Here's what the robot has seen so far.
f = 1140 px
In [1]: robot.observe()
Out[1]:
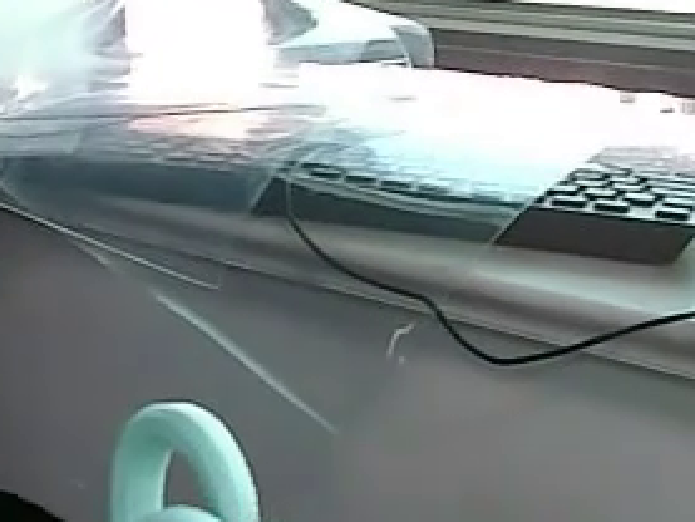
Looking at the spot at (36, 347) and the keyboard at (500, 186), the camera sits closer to the keyboard at (500, 186).
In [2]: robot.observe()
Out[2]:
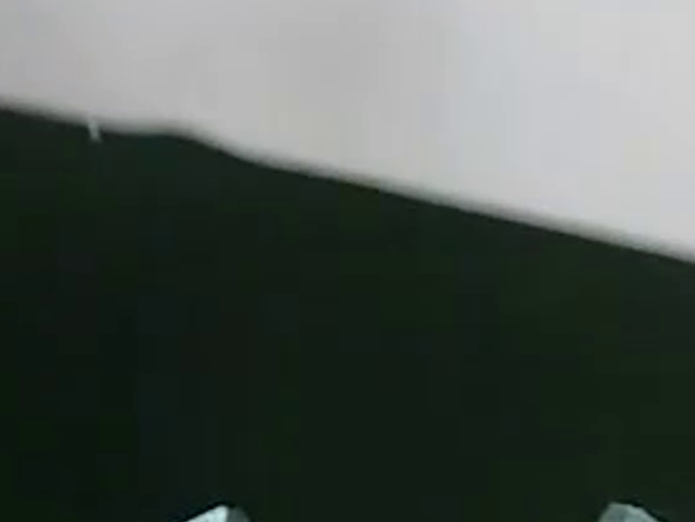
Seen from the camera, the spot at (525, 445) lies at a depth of 18.2 inches.
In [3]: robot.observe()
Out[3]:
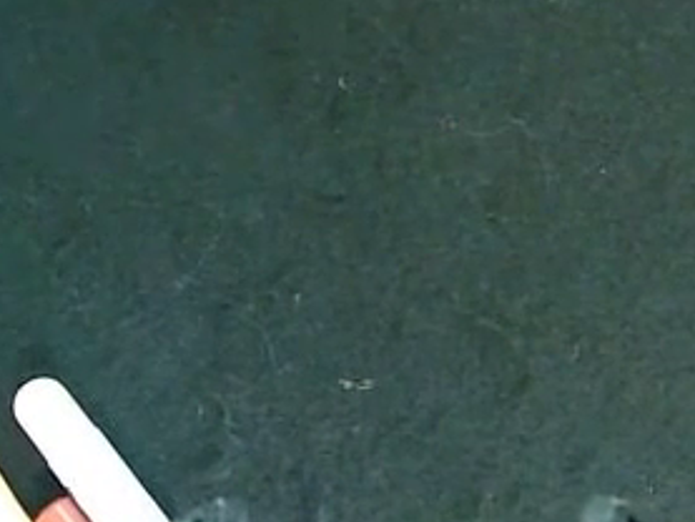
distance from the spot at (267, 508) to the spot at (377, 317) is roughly 2.0 inches
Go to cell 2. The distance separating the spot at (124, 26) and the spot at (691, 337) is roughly 11.4 inches.
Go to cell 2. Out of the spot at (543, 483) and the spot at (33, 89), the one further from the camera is the spot at (33, 89).
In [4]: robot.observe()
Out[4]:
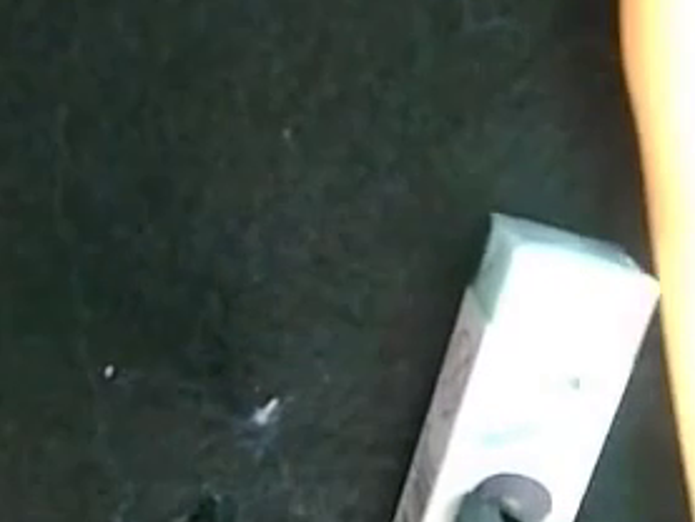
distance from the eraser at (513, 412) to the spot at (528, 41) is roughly 1.7 inches
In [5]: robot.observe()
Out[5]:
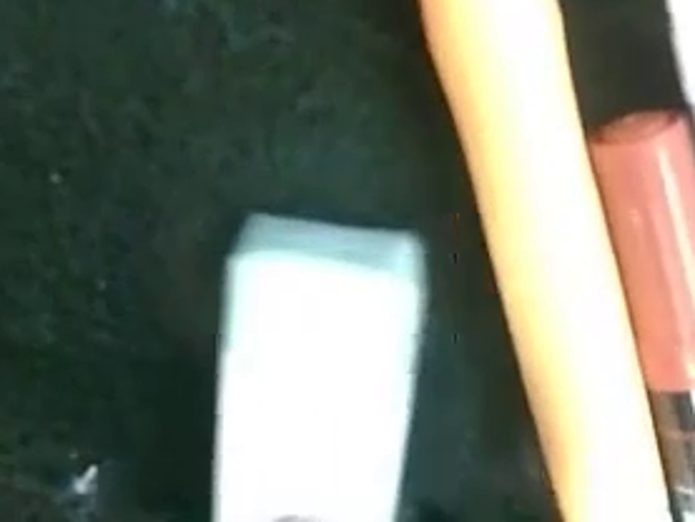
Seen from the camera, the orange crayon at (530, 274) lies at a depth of 4.8 inches.
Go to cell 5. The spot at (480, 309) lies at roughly 5.2 inches from the camera.
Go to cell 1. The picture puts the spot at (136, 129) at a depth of 26.3 inches.
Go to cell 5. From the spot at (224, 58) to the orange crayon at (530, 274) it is 1.6 inches.
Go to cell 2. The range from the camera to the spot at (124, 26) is 21.1 inches.
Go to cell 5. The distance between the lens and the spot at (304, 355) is 4.4 inches.
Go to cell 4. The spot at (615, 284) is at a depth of 5.3 inches.
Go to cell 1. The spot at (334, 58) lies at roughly 30.6 inches from the camera.
